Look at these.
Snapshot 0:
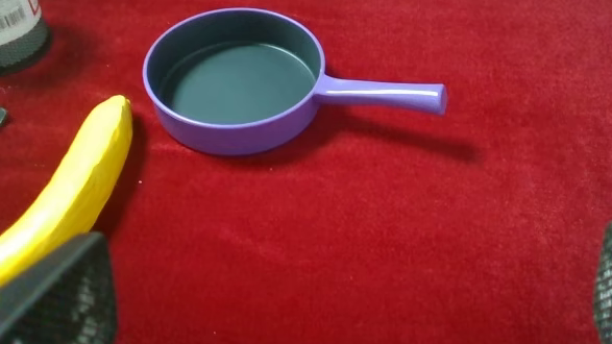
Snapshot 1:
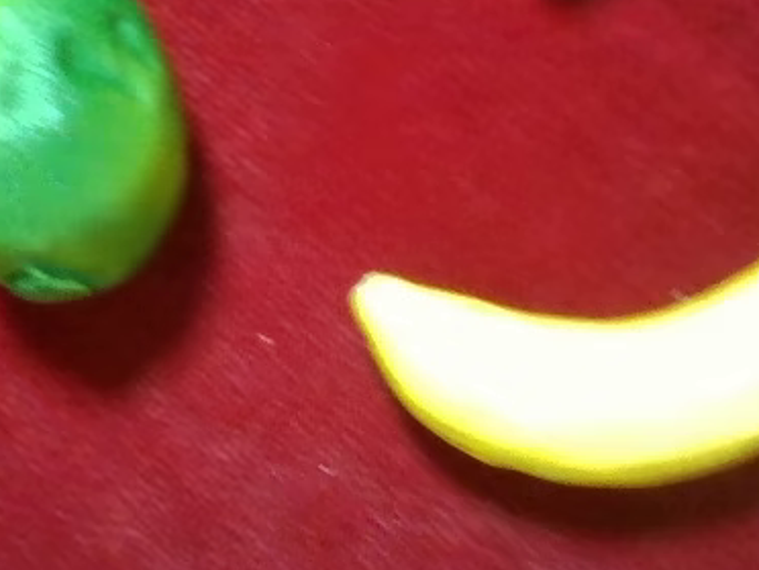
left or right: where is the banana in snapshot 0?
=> Left.
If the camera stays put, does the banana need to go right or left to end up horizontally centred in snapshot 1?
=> Left.
